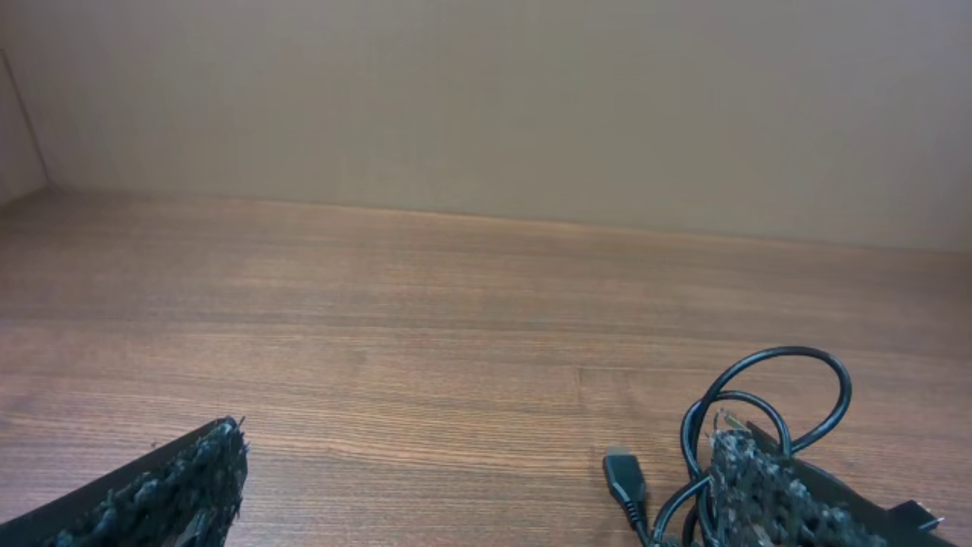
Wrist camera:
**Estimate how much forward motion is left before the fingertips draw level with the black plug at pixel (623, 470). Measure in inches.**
About 5.4 in along the axis.

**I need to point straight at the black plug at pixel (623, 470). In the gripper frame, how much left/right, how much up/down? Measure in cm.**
The alignment correction needed for the black plug at pixel (623, 470) in the gripper's own frame is 8.0 cm right and 15.7 cm down.

